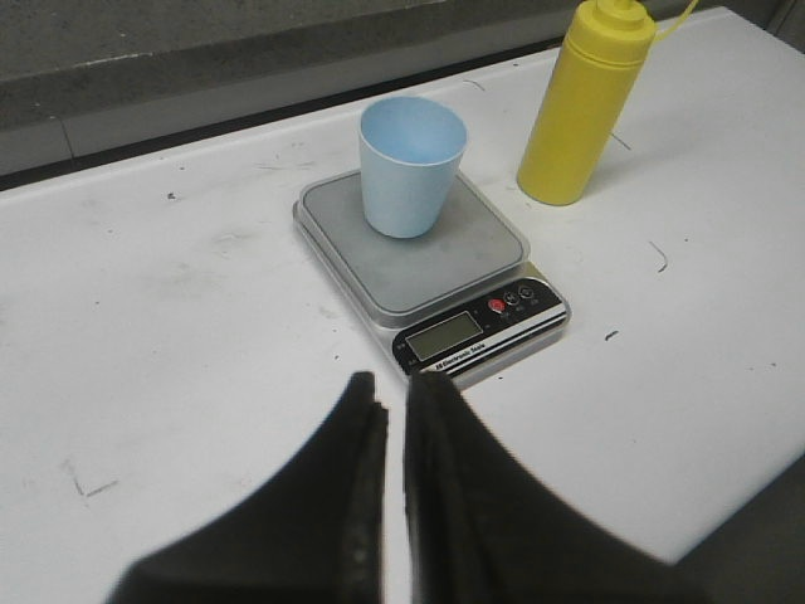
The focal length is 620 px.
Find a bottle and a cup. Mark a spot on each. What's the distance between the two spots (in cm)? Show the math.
Bottle: pixel (610, 37), depth ~ 44.5 cm
Cup: pixel (411, 137), depth ~ 45.3 cm
Gap in the image plane ~ 15.8 cm
Depth gap = 45.3 - 44.5 = 0.8 cm
Total distance = sqrt(gap in the image plane**2 + depth gap**2) = sqrt(15.8**2 + 0.8**2) = 15.8 cm
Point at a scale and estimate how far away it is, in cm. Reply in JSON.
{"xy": [454, 301], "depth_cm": 44.6}
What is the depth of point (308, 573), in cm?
5.8
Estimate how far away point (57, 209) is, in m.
0.49
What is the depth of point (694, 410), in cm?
44.0
